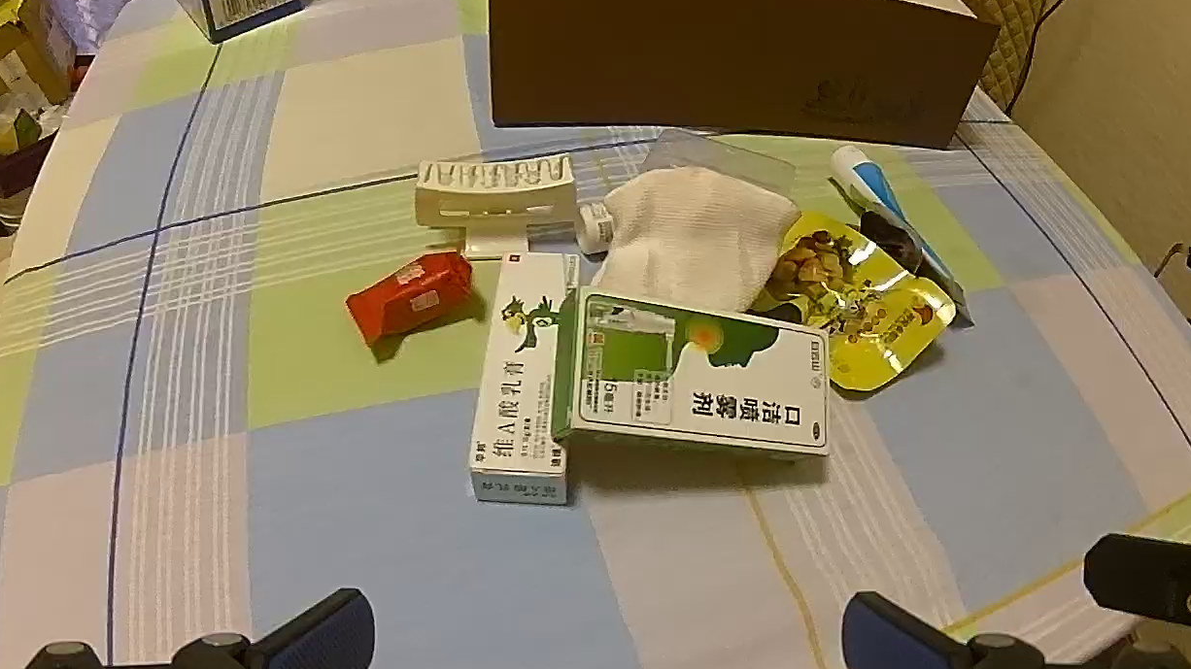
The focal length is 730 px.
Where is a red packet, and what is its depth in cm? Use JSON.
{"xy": [409, 294], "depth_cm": 33.0}
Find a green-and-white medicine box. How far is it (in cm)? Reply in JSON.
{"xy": [700, 384], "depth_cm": 28.1}
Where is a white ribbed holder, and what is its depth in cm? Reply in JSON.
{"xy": [495, 191], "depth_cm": 35.3}
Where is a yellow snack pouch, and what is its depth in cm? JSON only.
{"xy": [871, 317], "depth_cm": 35.4}
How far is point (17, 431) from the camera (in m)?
0.30
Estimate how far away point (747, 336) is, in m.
0.29
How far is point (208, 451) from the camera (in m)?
0.30
